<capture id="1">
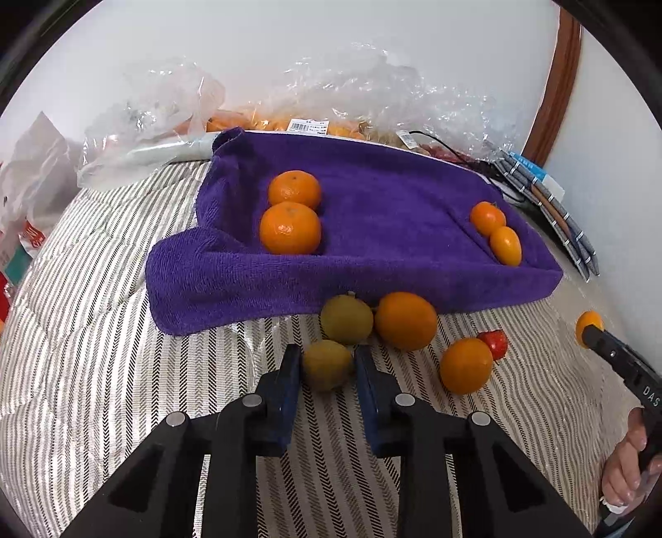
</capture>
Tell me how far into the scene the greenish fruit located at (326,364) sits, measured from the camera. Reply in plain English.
Relative to the camera, the greenish fruit located at (326,364) sits at a depth of 11.1 cm.

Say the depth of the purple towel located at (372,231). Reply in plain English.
The purple towel located at (372,231) appears at a camera distance of 20.3 cm.

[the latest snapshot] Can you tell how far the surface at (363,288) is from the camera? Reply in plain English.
From the lens, the surface at (363,288) is about 13.6 cm away.

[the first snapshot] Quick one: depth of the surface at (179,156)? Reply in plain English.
The surface at (179,156) lies at roughly 24.0 cm from the camera.

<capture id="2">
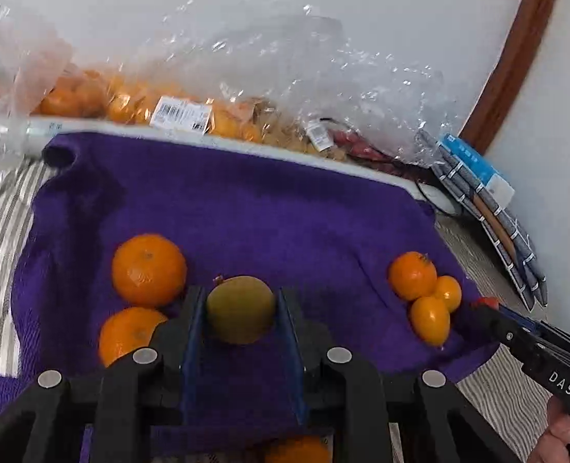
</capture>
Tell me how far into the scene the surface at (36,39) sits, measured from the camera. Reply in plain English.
The camera depth at the surface at (36,39) is 16.4 cm.

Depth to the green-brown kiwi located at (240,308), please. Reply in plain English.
The distance between the lens and the green-brown kiwi located at (240,308) is 10.8 cm.

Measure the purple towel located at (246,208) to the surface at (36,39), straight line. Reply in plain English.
The distance separating the purple towel located at (246,208) and the surface at (36,39) is roughly 23.8 cm.

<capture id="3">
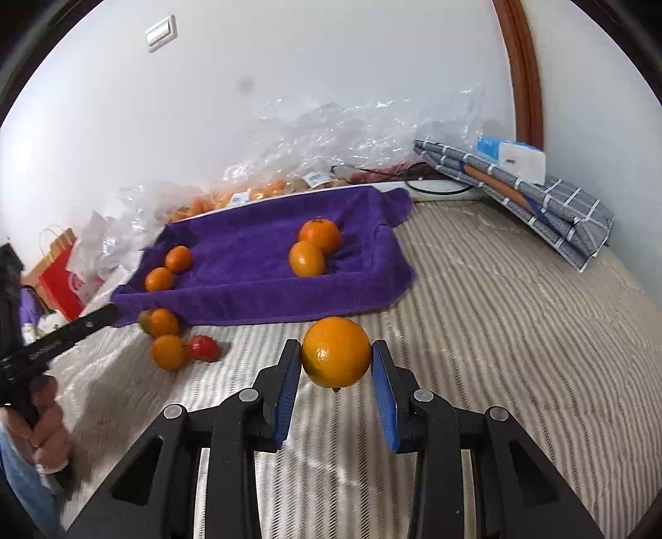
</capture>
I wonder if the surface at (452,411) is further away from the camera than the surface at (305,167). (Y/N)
N

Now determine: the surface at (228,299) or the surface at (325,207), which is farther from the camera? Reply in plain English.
Ranking the surface at (228,299) and the surface at (325,207) by depth, the farther comes out as the surface at (325,207).

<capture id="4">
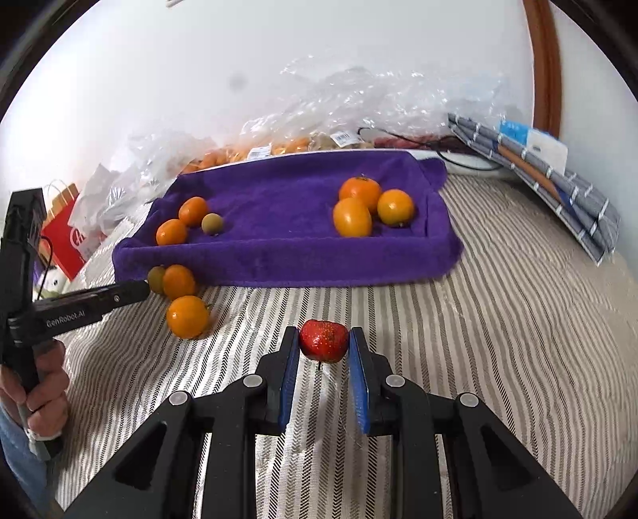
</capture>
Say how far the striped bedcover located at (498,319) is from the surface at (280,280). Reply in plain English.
As the crow flies, the striped bedcover located at (498,319) to the surface at (280,280) is 16.6 cm.

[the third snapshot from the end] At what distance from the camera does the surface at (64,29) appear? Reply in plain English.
The camera is separated from the surface at (64,29) by 24.3 cm.

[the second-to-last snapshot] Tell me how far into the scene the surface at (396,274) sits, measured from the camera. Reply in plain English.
The surface at (396,274) has a depth from the camera of 20.3 cm.

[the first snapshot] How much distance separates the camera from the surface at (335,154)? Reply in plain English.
The z-distance from the camera to the surface at (335,154) is 26.6 cm.

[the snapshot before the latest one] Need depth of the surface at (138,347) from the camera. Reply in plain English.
The estimated depth of the surface at (138,347) from the camera is 21.4 cm.

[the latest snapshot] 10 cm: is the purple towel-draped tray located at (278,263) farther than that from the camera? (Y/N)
Y

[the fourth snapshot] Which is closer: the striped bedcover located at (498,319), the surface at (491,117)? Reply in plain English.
Between the striped bedcover located at (498,319) and the surface at (491,117), the one that comes first in depth is the striped bedcover located at (498,319).

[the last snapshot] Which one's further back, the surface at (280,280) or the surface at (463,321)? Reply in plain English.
For the surface at (280,280) versus the surface at (463,321), the deeper object is the surface at (280,280).

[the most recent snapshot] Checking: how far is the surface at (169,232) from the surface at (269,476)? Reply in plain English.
The surface at (169,232) and the surface at (269,476) are 25.2 cm apart.

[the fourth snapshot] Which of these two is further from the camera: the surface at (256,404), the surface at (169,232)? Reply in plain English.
Of the surface at (256,404) and the surface at (169,232), the more remote from the camera is the surface at (169,232).

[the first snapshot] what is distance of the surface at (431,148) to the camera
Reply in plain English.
In camera coordinates, the surface at (431,148) has a depth of 38.2 cm.

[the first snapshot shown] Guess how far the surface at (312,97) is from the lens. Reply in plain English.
Measured from the camera, the surface at (312,97) is 32.2 cm away.

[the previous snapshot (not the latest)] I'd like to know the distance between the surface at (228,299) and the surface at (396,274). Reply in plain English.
The Euclidean distance from the surface at (228,299) to the surface at (396,274) measures 14.4 cm.

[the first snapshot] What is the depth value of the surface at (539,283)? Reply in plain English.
Relative to the camera, the surface at (539,283) sits at a depth of 17.7 cm.

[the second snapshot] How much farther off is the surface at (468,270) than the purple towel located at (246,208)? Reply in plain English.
The surface at (468,270) is more remote from the camera than the purple towel located at (246,208) by 10.7 cm.

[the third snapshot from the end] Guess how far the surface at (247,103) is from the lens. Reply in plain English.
The distance between the lens and the surface at (247,103) is 33.7 cm.

